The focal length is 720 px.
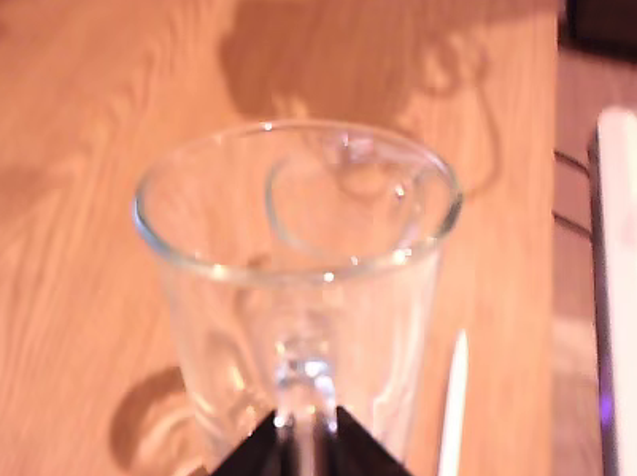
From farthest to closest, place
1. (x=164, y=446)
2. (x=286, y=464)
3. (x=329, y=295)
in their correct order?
(x=164, y=446) > (x=329, y=295) > (x=286, y=464)

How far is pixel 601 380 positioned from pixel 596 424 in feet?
0.096

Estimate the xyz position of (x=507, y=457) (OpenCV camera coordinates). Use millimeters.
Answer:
(87, 101, 329)

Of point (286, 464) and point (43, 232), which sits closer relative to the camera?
point (286, 464)

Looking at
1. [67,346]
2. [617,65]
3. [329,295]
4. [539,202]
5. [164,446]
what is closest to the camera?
[329,295]

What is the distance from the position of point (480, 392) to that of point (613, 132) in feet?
0.777

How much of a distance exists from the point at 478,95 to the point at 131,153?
0.243 metres

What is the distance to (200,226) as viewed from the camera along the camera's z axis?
0.599ft

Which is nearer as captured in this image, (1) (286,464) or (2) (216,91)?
(1) (286,464)

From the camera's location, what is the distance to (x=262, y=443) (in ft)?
0.365

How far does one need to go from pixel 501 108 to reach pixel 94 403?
1.101 ft

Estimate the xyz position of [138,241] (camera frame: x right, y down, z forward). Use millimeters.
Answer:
(-101, 2, 399)

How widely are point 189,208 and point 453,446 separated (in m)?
0.199

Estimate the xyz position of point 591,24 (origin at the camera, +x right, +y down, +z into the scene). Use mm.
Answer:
(700, -548, 1923)

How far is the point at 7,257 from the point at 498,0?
0.433 m

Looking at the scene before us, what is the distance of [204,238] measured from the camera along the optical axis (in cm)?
18.3

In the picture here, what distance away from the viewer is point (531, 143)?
48.4 cm

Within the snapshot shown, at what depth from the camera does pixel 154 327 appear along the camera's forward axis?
1.185 feet

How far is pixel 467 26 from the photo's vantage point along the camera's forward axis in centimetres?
57.5

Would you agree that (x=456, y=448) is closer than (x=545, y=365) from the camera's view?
Yes

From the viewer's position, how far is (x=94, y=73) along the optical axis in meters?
0.502

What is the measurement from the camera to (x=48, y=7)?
55.3cm

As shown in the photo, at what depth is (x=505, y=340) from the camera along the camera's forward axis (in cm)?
37.4
